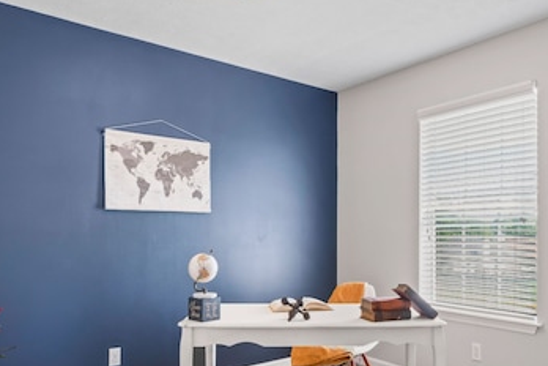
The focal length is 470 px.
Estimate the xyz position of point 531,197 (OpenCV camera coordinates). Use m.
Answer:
(1.68, 0.10, 2.94)

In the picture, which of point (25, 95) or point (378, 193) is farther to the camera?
point (378, 193)

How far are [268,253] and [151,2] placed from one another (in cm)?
207

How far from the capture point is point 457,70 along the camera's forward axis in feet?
11.4

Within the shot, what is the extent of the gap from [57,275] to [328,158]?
2.51 metres

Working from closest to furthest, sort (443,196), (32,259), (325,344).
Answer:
(325,344), (32,259), (443,196)

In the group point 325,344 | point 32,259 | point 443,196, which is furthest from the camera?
point 443,196

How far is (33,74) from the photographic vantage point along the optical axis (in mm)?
3128

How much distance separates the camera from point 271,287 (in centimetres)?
401

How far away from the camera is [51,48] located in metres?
3.20

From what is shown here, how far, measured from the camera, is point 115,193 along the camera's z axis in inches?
130

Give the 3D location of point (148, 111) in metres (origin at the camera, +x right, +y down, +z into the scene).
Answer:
(-0.88, -0.49, 3.53)

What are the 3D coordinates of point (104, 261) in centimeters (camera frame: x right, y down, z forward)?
(-114, 54, 323)

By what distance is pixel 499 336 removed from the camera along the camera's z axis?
2.99 m

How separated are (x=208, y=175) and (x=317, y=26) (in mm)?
1362

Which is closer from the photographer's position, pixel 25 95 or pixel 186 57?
pixel 25 95

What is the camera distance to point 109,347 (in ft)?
10.4

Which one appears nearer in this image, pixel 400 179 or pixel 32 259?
pixel 32 259

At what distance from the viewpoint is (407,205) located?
3789 millimetres

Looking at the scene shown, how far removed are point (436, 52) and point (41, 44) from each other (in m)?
2.69

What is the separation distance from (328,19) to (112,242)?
6.73ft

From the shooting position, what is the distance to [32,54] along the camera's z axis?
313 cm

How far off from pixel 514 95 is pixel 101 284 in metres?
3.03
